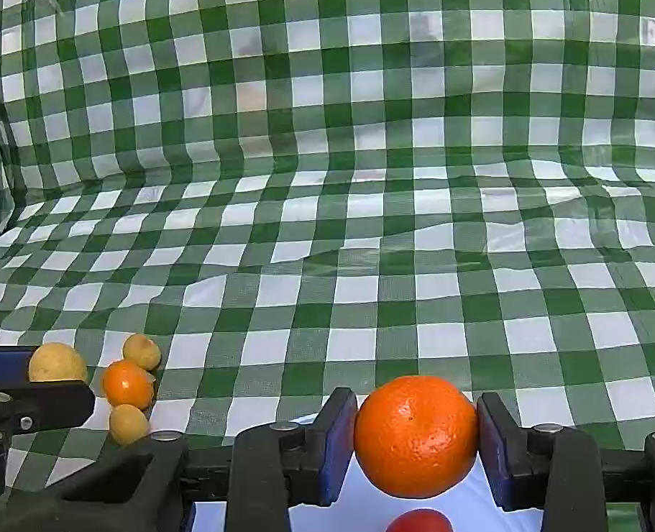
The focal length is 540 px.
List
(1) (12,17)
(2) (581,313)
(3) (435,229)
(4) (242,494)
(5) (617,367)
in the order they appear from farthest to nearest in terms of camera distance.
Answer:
(1) (12,17)
(3) (435,229)
(2) (581,313)
(5) (617,367)
(4) (242,494)

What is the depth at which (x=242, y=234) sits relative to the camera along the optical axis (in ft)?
1.653

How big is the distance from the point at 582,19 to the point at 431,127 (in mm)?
202

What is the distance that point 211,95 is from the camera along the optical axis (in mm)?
561

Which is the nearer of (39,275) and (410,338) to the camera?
(410,338)

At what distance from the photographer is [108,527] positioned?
2.39 inches

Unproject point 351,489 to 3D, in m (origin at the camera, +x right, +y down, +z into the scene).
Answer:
(0.010, 0.124, 0.281)

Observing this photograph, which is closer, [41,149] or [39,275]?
[39,275]

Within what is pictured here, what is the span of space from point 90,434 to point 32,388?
0.197 m

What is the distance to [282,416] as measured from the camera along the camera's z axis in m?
0.334

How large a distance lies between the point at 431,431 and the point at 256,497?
0.062 meters

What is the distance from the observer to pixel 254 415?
0.339m

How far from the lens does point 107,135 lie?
1.922 ft

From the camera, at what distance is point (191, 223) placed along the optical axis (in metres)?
0.529

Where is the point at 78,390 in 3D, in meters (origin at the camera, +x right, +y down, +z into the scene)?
(-0.098, 0.047, 0.189)

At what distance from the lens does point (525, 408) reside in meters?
0.312

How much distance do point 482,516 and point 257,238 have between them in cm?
32.4
